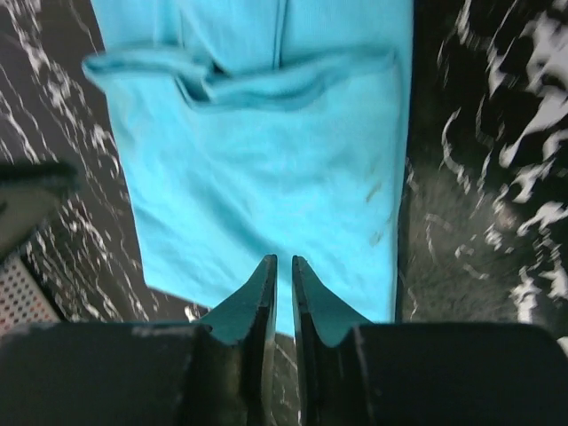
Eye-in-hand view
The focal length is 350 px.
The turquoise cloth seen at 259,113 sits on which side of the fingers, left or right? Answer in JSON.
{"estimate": "left"}
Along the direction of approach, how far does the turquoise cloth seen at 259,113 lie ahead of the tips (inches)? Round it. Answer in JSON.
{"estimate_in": 3}
